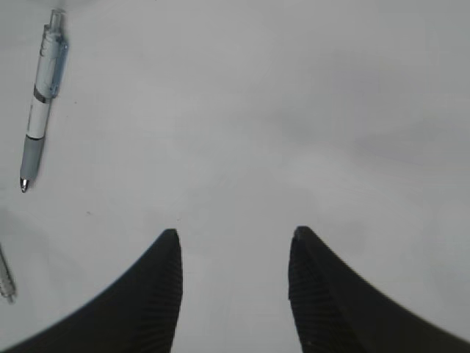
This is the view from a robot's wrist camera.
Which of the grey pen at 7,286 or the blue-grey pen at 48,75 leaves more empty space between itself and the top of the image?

the grey pen

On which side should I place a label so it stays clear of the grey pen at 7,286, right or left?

right

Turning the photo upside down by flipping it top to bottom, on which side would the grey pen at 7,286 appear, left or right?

left

